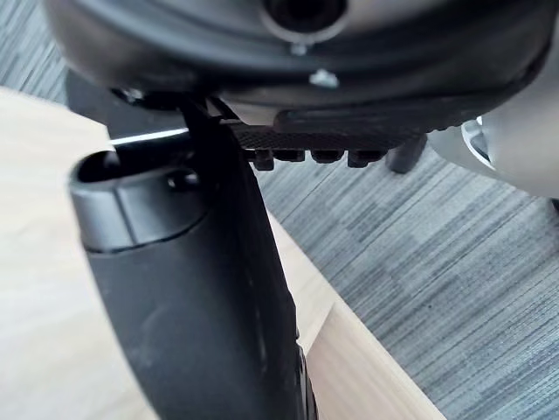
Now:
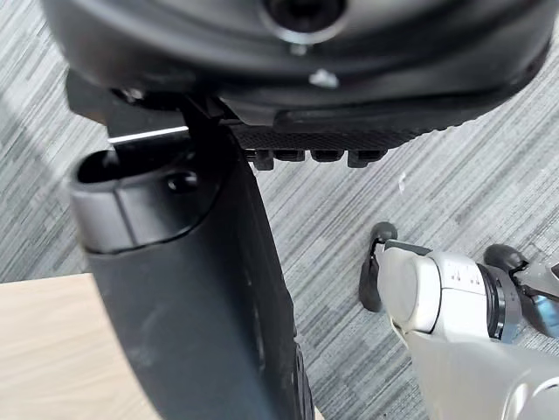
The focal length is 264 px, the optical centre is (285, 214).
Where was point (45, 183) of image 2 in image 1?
hidden
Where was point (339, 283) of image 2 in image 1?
[391, 179]
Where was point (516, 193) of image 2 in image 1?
out of view
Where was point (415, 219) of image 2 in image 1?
hidden
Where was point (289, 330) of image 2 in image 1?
on the gripper
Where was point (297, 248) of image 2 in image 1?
hidden
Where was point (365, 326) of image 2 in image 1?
[416, 221]
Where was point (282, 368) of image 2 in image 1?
on the gripper
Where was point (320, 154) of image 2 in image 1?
on the gripper
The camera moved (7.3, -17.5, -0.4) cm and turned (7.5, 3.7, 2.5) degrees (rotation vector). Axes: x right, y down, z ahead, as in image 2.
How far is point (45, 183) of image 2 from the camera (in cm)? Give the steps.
Same point in image 1: hidden, so can't triangulate
Estimated depth: about 97.2 cm
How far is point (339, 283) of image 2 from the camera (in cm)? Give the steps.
Same point in image 1: (391, 179)
Lens distortion: small
Corrected for the turn = (391, 179) rotated by (-7.5, -3.7, -2.5) degrees = (370, 210)
Parallax in y = 210 - 283 = -73 px
Pixels from centre = 210 - 214 = -4 px
Depth = (focal length * move down - pixels from centre * move ahead) / parallax = (264 * (-17.5) - (-4) * (-0.4)) / (-73) = (-4620 - 1.6) / (-73) = -4621.6 / (-73) = 63.3 cm
